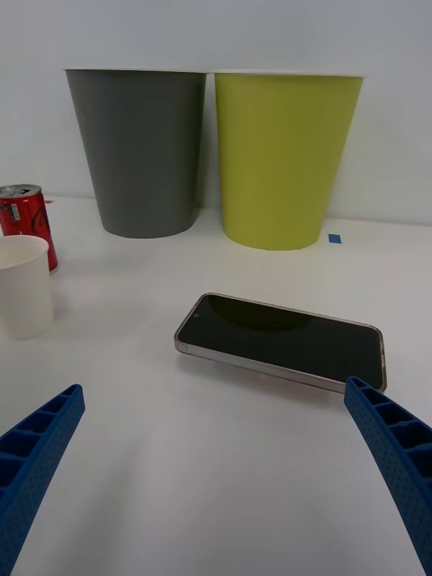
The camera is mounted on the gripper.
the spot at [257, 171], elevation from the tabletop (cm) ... 11.4
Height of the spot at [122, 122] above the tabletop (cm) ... 16.8
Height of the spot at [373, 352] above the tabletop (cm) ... 3.9
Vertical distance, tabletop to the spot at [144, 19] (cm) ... 29.8
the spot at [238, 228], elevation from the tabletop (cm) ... 2.4
